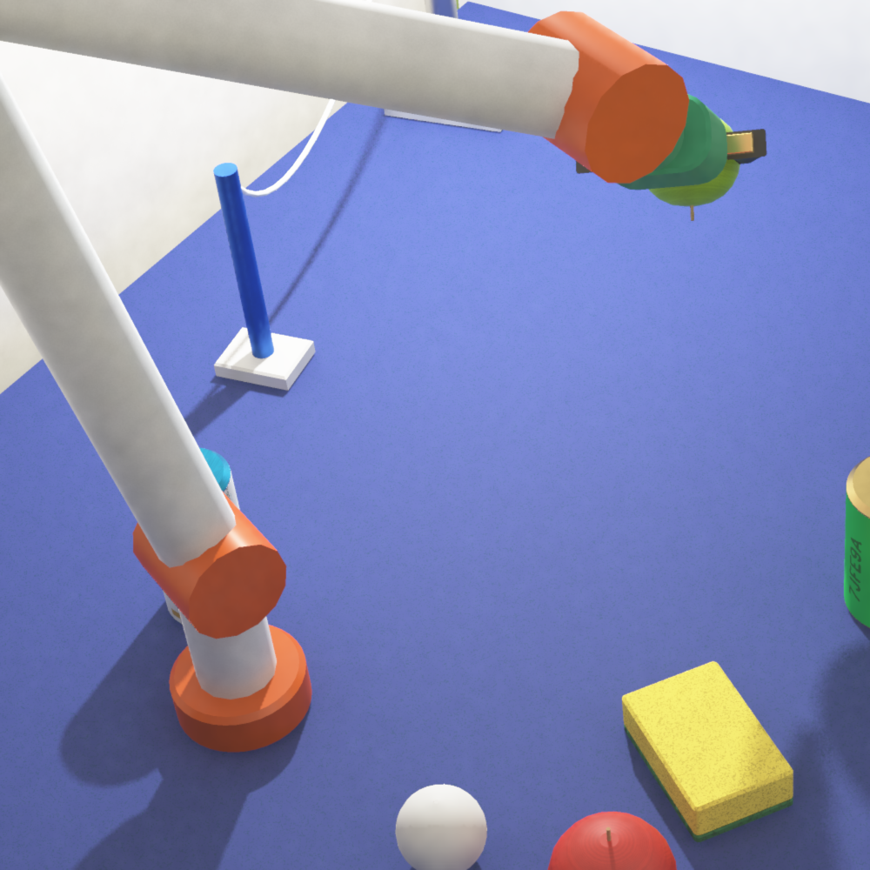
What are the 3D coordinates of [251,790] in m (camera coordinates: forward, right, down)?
(1.408, -0.120, 0.233)

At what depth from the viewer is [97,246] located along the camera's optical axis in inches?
73.55

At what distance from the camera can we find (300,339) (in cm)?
173.9

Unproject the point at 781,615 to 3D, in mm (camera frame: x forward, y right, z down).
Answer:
(1473, 238, 124)

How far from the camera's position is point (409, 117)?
1.993 meters

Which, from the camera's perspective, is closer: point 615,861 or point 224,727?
point 615,861

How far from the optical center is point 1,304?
5.870 feet

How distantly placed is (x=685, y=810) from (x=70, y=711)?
1.424ft

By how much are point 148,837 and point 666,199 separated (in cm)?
54.2

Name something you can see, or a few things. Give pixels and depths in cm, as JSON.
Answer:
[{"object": "sponge", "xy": [707, 751], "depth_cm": 134.8}]

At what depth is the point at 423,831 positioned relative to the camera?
1.304m

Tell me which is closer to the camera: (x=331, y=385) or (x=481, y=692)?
(x=481, y=692)

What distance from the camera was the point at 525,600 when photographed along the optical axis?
1.511 m

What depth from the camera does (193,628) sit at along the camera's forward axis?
54.58 inches

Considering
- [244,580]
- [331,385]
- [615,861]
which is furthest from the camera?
[331,385]

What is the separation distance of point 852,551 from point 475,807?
0.312 metres

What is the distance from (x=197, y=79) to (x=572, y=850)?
35.65 inches

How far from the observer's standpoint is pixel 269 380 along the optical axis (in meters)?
1.714
